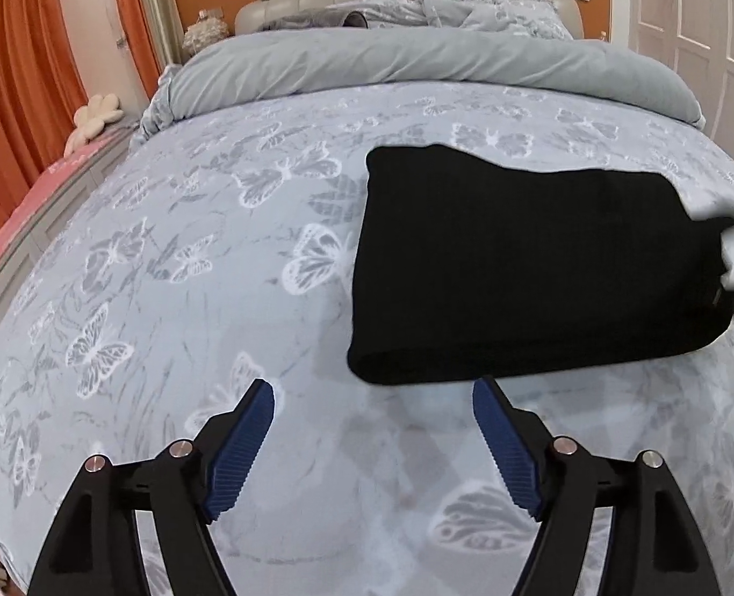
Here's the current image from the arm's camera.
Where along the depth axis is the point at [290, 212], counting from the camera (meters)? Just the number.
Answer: 0.343
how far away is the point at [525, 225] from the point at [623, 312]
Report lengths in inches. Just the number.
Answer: 3.7
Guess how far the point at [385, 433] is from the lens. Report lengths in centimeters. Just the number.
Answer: 18.1
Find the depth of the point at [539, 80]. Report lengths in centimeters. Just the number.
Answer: 60.5
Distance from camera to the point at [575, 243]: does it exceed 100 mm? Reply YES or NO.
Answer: YES
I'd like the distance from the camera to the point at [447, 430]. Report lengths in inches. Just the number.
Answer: 7.0
